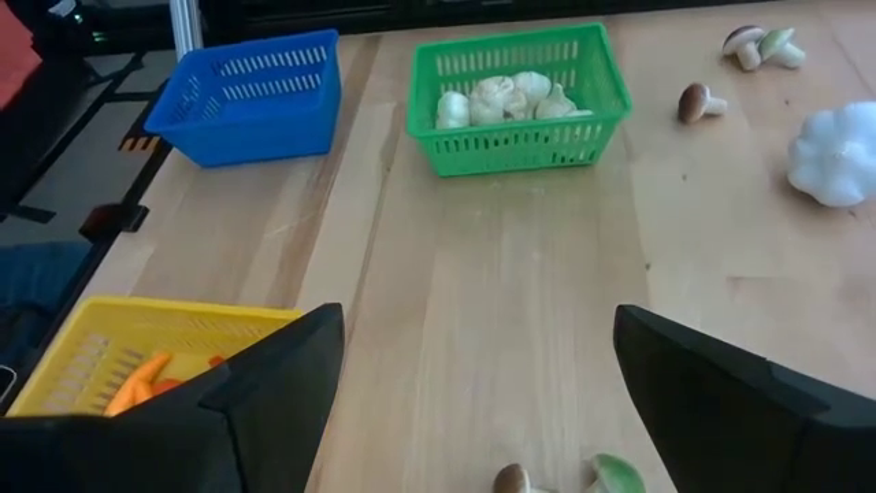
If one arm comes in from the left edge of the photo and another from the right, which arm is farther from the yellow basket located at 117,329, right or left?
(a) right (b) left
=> a
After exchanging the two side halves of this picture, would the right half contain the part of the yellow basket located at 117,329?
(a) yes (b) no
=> a
